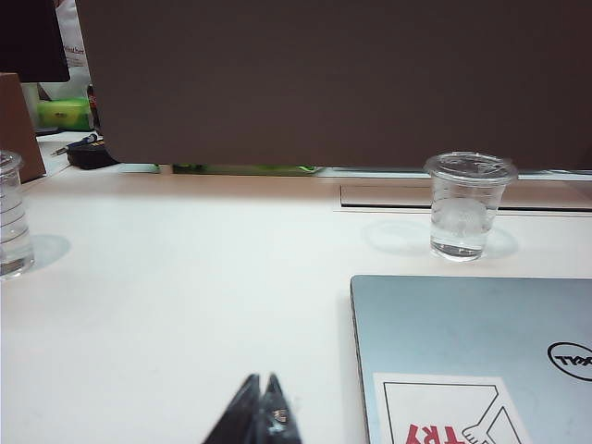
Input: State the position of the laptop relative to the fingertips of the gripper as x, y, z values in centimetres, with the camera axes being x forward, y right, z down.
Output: (21.8, 13.2, 6.4)
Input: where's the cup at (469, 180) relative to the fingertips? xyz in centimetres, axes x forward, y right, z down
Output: (33.7, 17.9, -8.1)
